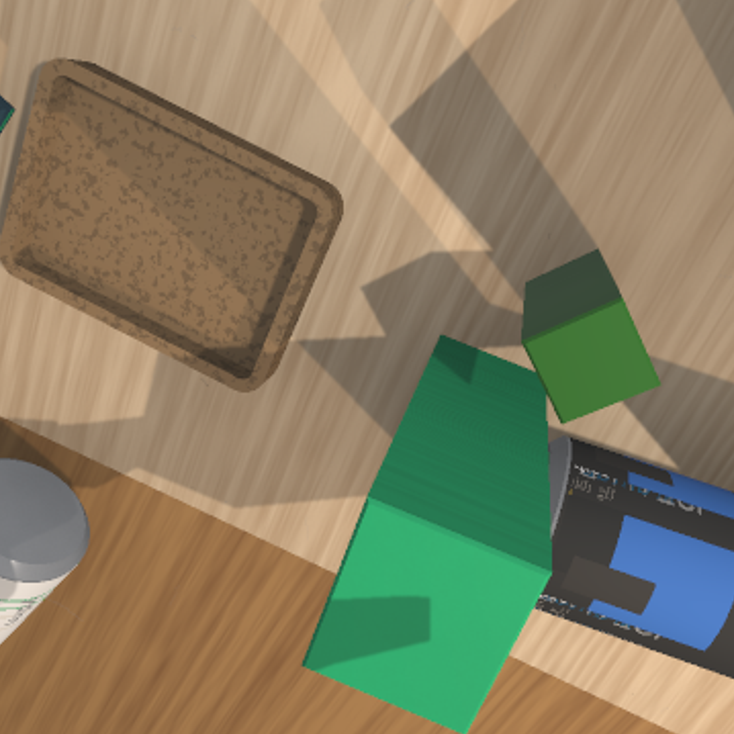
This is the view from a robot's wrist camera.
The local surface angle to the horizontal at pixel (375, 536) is 0°.
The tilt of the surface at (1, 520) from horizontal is 90°.
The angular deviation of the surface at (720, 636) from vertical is 84°.
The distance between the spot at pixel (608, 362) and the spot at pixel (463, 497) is 1.9in.
